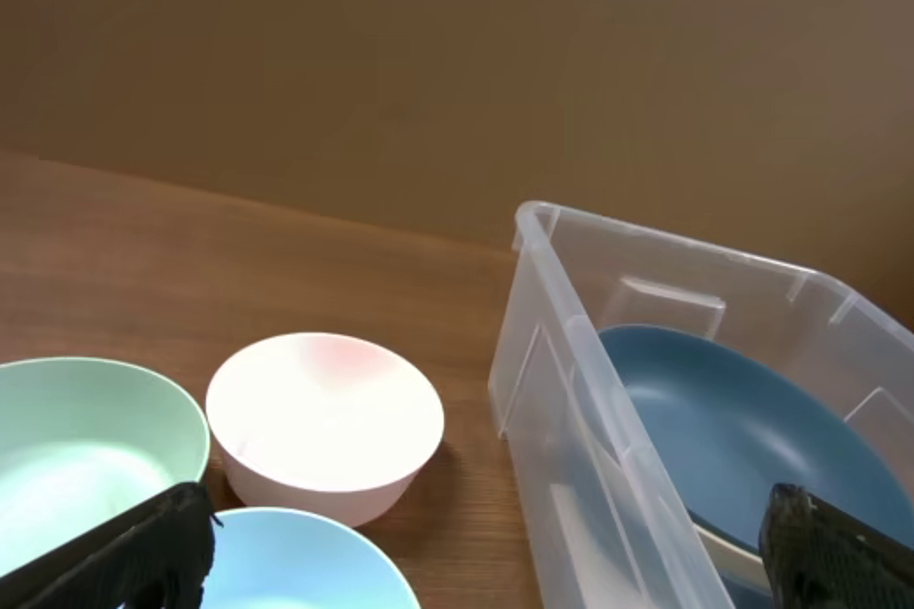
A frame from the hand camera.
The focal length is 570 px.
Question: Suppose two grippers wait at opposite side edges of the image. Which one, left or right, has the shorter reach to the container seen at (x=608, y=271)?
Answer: right

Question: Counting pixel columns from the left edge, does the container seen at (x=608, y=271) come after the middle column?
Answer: yes

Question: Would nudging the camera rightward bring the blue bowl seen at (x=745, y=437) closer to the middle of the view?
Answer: yes

